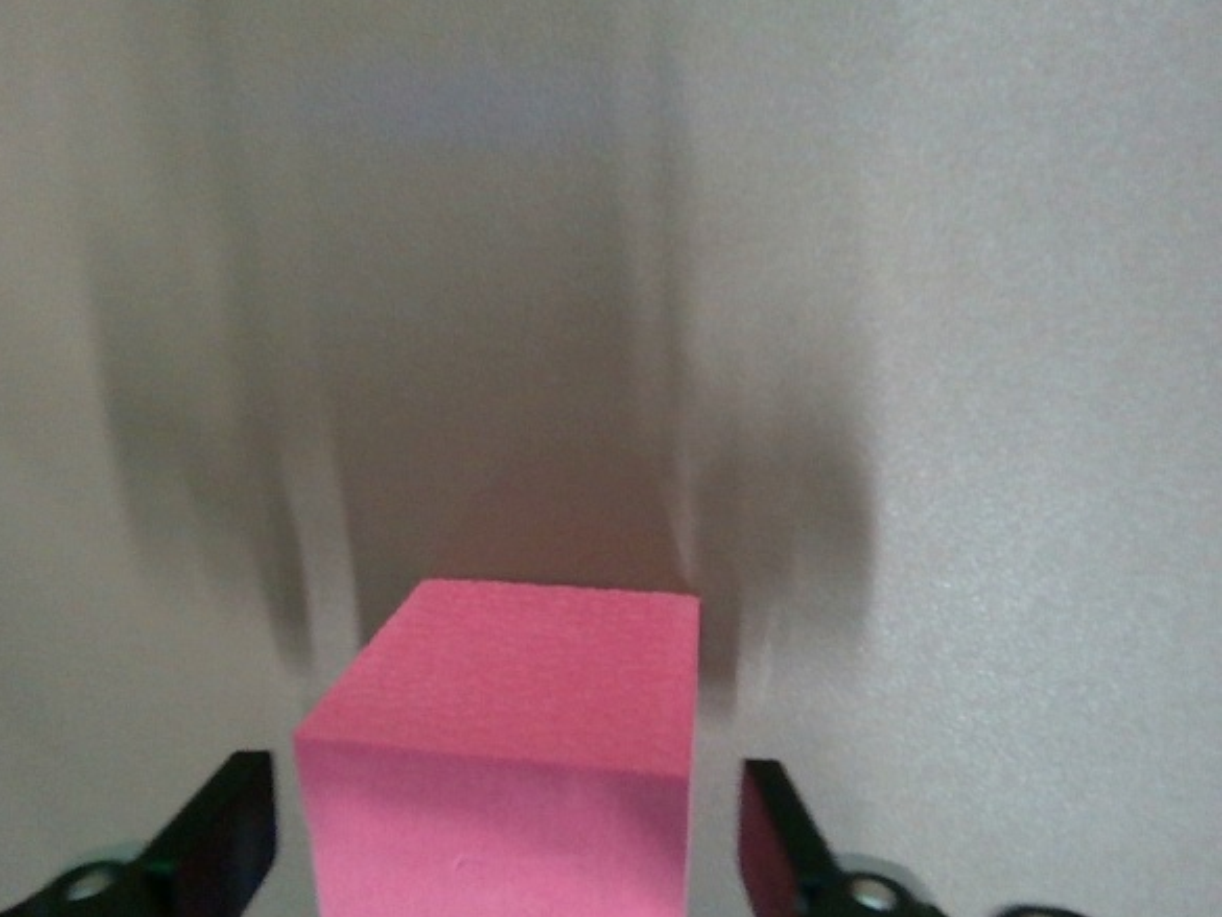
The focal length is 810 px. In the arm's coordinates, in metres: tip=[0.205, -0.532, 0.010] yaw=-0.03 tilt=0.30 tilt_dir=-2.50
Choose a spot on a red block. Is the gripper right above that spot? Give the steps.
Red block: at (498, 824)
Where the gripper would land: (509, 801)
Error right in the image: about 0.011 m
Error up in the image: about 0.027 m (measured in the arm's xy plane; from this camera angle, the point appears below the landing spot)
Image right, in the arm's axes = (cos(yaw), sin(yaw)) = (cos(-0.03), sin(-0.03)) = (1.000, -0.030)
Image up, in the arm's axes = (-sin(yaw), cos(yaw)) = (0.030, 1.000)
Move = error right * image right + error up * image up = 0.011 * (1.000, -0.030) + 0.027 * (0.030, 1.000) = (0.012, 0.027) m
New position = tip + move = (0.205, -0.532) + (0.012, 0.027) = (0.217, -0.505) m
Distance to move = sqrt(0.012^2 + 0.027^2) = 0.030 m
Lined up (within 0.02 m)? 0.030 >= 0.02, so no
